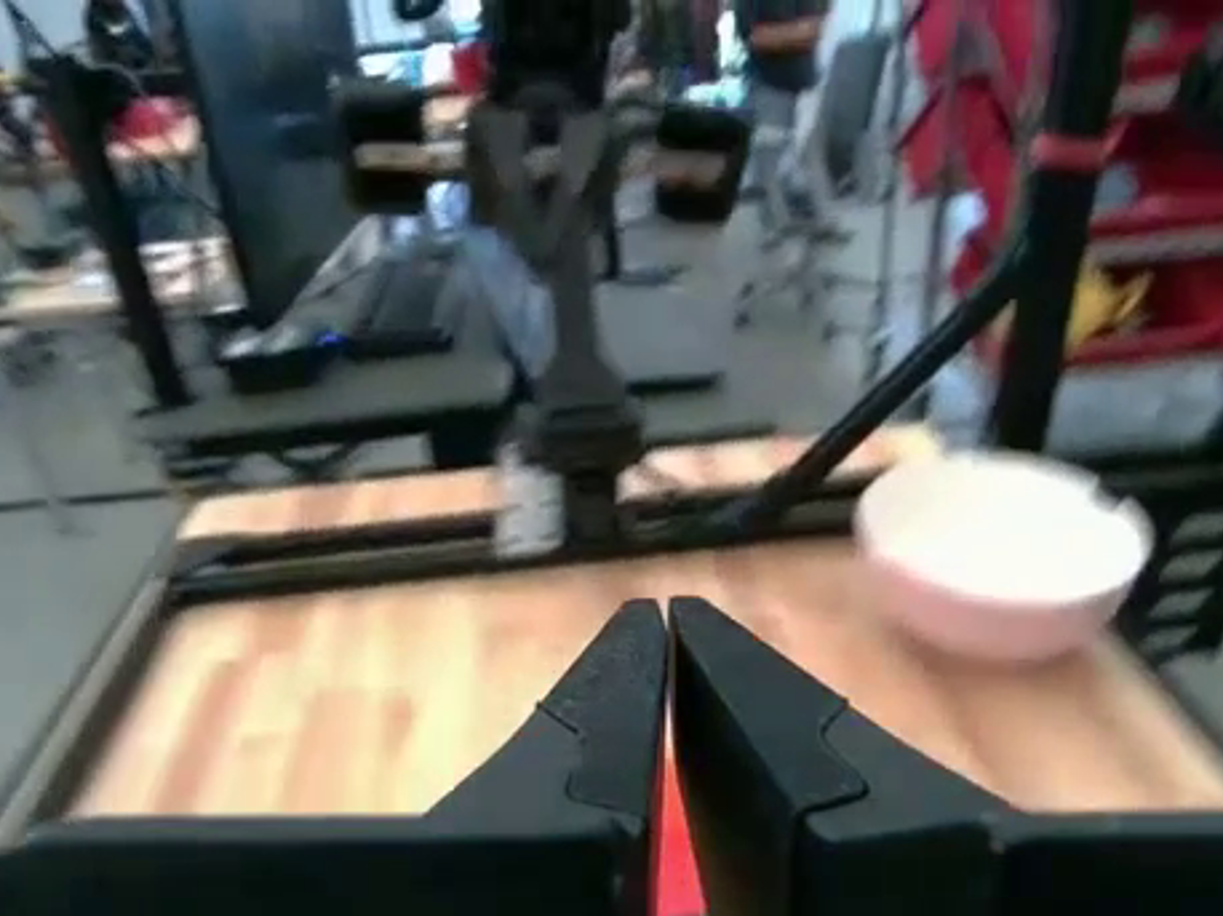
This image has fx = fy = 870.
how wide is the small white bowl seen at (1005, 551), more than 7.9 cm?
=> Yes.
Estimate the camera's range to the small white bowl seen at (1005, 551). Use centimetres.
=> 63.8
